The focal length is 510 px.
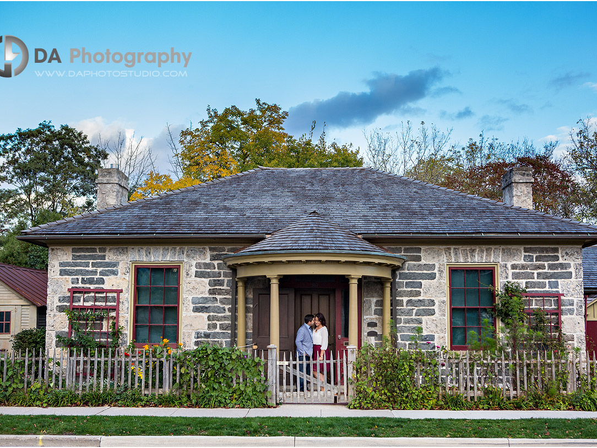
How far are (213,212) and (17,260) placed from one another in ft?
54.4

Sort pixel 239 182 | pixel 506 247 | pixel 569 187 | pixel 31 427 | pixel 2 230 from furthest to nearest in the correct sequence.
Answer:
pixel 2 230 > pixel 569 187 > pixel 239 182 > pixel 506 247 > pixel 31 427

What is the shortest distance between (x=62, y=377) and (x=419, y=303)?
7545 millimetres

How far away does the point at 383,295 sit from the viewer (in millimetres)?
10821

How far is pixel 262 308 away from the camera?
11.2 metres

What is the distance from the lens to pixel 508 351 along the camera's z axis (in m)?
10.1

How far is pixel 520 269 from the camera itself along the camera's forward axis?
10.9 metres

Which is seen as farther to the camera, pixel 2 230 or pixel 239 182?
pixel 2 230

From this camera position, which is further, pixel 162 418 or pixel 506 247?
pixel 506 247

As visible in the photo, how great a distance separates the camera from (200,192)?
519 inches

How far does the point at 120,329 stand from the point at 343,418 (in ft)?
17.8

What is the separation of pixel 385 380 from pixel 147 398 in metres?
4.19

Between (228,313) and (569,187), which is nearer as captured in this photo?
(228,313)

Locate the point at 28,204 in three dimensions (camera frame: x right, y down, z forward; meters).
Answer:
(-18.10, -1.33, 34.49)

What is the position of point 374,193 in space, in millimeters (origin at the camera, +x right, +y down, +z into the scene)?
(1971, -797, 13171)

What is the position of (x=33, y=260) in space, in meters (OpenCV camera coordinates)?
(-11.86, 1.62, 23.02)

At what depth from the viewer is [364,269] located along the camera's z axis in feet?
33.0

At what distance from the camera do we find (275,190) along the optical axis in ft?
43.8

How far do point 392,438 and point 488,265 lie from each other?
5431mm

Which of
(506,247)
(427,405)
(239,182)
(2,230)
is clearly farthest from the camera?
(2,230)

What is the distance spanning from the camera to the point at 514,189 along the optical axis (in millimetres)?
13007

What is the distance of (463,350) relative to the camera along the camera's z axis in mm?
10776

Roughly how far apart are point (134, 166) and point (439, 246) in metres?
23.2
